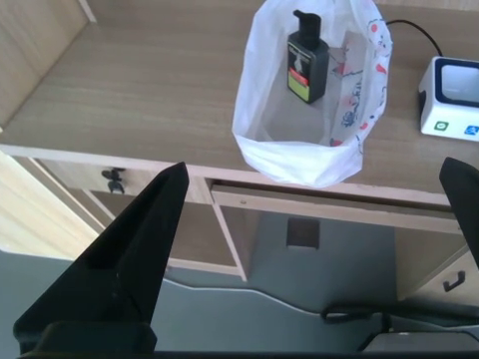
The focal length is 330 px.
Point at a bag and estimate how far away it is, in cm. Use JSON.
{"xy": [297, 164], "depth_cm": 37.9}
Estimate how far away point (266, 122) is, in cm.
48.0
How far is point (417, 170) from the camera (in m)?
0.454
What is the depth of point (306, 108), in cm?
51.3
